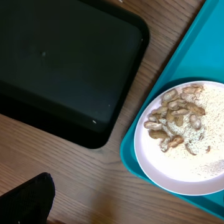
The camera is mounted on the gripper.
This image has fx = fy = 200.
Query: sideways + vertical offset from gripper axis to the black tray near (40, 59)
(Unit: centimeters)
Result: left: 14.1, up: 1.4
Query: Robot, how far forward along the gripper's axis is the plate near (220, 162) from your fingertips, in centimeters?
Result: 18.0
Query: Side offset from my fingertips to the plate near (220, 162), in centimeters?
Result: right: 12.8
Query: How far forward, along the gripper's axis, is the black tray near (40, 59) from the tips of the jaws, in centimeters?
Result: 22.0
